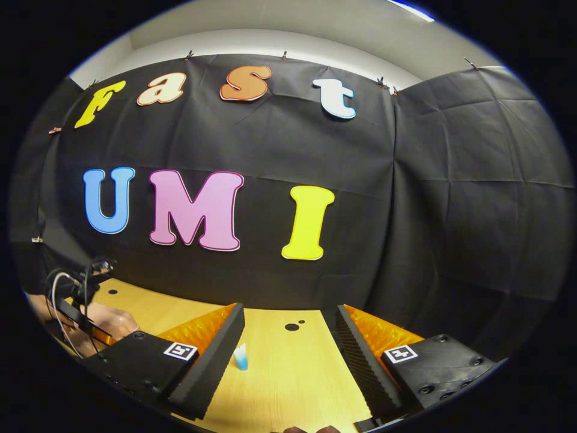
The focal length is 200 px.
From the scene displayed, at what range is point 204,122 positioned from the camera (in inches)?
23.08

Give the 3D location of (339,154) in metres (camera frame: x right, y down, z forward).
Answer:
(0.194, -0.272, 0.691)

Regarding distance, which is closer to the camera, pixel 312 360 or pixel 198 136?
pixel 312 360

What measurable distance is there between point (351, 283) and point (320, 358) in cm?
40.2

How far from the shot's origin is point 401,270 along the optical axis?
0.676 m

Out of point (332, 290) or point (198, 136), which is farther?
point (332, 290)

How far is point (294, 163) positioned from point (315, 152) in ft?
0.307

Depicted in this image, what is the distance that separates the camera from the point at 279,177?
656mm

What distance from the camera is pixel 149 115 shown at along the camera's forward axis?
0.529 metres

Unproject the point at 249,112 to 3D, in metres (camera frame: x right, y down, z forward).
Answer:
(-0.146, -0.439, 0.615)

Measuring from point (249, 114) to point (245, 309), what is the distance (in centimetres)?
89.6

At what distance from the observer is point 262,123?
0.628 meters

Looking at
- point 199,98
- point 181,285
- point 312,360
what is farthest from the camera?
point 181,285

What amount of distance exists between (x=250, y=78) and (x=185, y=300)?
1120 millimetres

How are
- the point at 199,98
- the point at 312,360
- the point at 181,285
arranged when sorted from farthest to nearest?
the point at 181,285 > the point at 199,98 > the point at 312,360

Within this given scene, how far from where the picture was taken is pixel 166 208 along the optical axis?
59.5 centimetres

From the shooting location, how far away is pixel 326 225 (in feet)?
2.338

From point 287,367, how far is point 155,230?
70.6cm

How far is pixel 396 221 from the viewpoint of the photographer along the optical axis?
72.5 cm

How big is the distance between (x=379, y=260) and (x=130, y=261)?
1115 millimetres

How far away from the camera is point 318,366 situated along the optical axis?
42.5 centimetres

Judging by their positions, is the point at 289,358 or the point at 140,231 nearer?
the point at 289,358

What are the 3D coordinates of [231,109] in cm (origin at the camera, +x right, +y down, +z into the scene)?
(-21.5, -45.5, 60.1)
